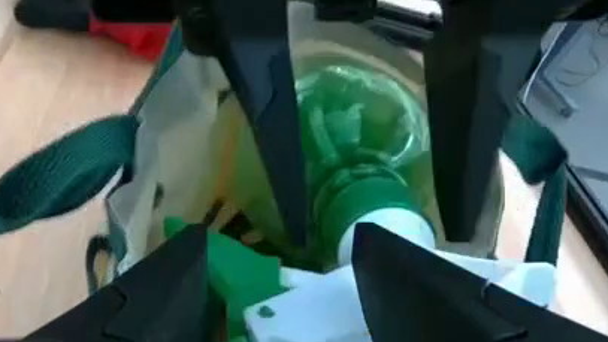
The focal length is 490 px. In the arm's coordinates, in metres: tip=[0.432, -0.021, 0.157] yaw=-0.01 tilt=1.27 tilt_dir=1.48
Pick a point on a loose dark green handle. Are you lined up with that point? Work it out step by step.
Loose dark green handle: at (44, 179)
Going straight down, the gripper lands at: (260, 287)
Error right in the picture ≈ -0.061 m
Error up in the picture ≈ 0.031 m
Picture right, in the arm's axes = (cos(yaw), sin(yaw)) = (cos(-0.01), sin(-0.01)) = (1.000, -0.010)
Picture up, in the arm's axes = (-sin(yaw), cos(yaw)) = (0.010, 1.000)
Move = error right × picture right + error up × picture up = -0.061 × (1.000, -0.010) + 0.031 × (0.010, 1.000) = (-0.061, 0.032) m
Target = tip + move = (0.432, -0.021) + (-0.061, 0.032) = (0.371, 0.011) m
Distance to move = √((-0.061)² + 0.032²) = 0.069 m
Lined up (within 0.02 m)? 0.069 ≥ 0.02, so no
